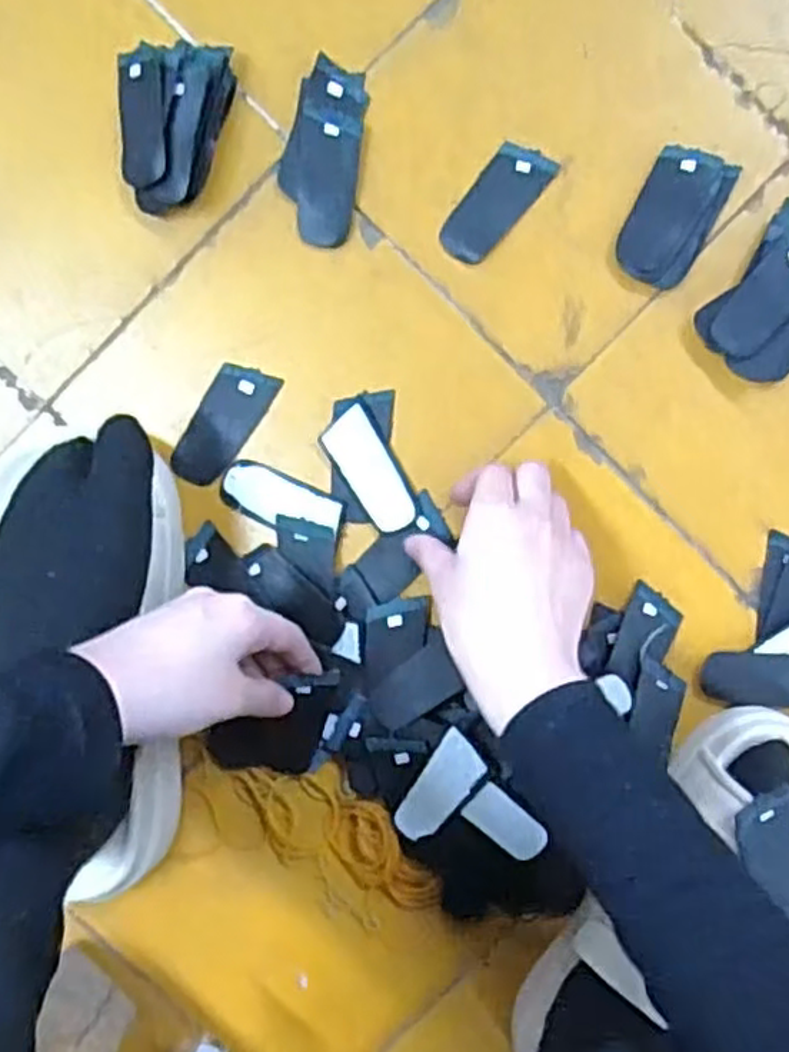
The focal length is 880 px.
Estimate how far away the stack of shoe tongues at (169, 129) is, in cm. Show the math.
Edges: (179, 41), (178, 210)
Real size ≈ 9.1 cm
Size in the image = sqrt((179 - 178)^2 + (210 - 41)^2) = 169 px
Depth = focal length * real size / size in the image = 880 * 9.1 / 169 = 47.4 cm
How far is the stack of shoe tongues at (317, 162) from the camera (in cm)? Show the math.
Edges: (330, 59), (311, 246)
Real size ≈ 10.3 cm
Size in the image = sqrt((330 - 311)^2 + (246 - 59)^2) = 188 px
Depth = focal length * real size / size in the image = 880 * 10.3 / 188 = 48.2 cm
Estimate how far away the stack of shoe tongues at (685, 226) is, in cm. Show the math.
Edges: (704, 152), (639, 282)
Real size ≈ 8.2 cm
Size in the image = sqrt((704 - 639)^2 + (282 - 152)^2) = 145 px
Depth = focal length * real size / size in the image = 880 * 8.2 / 145 = 49.8 cm
